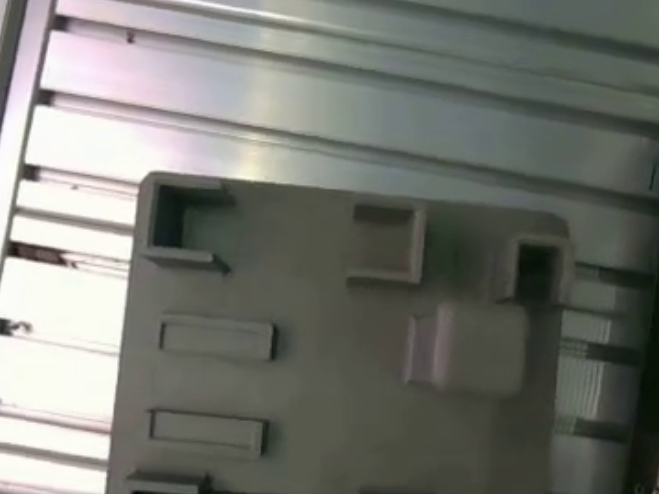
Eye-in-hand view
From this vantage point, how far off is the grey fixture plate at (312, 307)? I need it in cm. 35.8 cm
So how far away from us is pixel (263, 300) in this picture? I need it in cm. 35.9 cm
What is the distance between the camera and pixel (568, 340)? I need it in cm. 36.6 cm
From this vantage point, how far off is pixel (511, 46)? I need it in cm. 38.6 cm
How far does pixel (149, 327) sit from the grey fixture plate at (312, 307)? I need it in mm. 80 mm
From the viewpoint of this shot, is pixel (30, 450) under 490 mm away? yes
